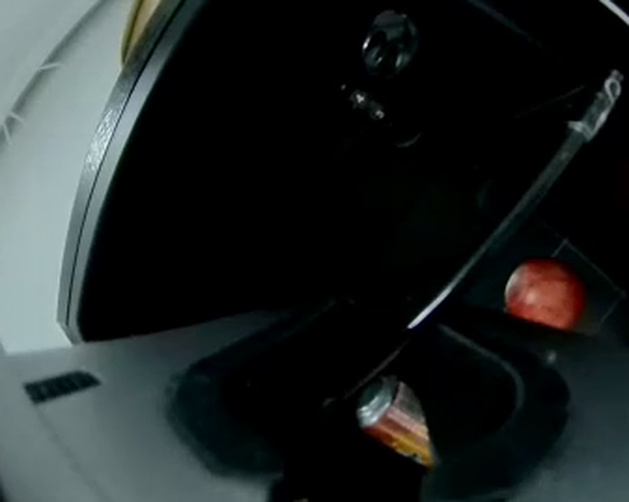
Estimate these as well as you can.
Question: farther from camera: the apple seen at [545, 295] than pixel [588, 295]? Reply YES or NO.
Answer: NO

Question: In this picture, how far from the camera is pixel [122, 163]? In millimeters, please. Roughly is fine.
Answer: I'd say 130 mm.

Question: Need depth of pixel [538, 305] from the camera. In millimeters, please. Roughly is fine.
Answer: About 215 mm from the camera.

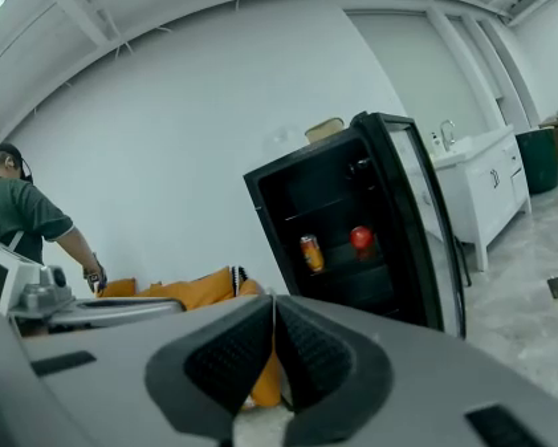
Question: farther from camera: pixel [403, 81] than pixel [119, 175]? Reply YES or NO.
Answer: YES

Question: In this picture, how far from the camera is pixel [153, 98]? In millimeters, please. Roughly is fine.
Answer: I'd say 1161 mm.

Question: Need depth of pixel [272, 138] from the camera. In millimeters, please. Roughly is fine.
Answer: About 1072 mm from the camera.

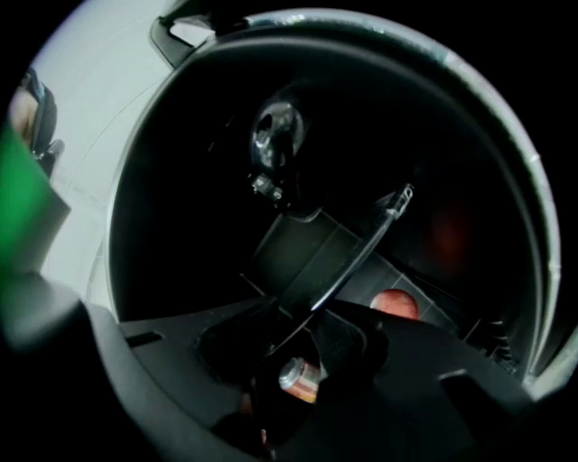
Question: farther from camera: pixel [397, 312] than pixel [396, 292]? Reply YES or NO.
Answer: NO

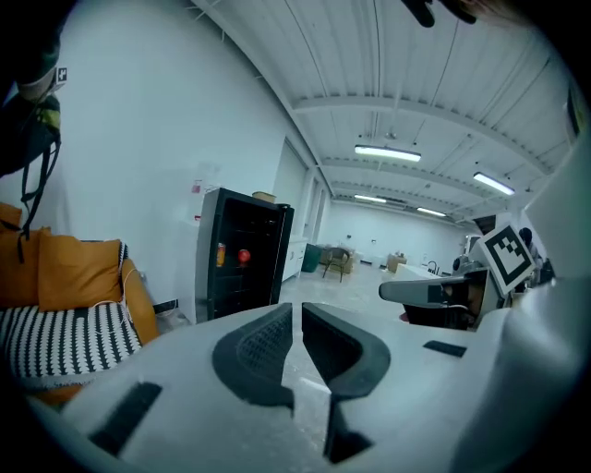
Question: farther from camera: the fridge seen at [242, 249] than pixel [382, 169]? Reply YES or NO.
Answer: NO

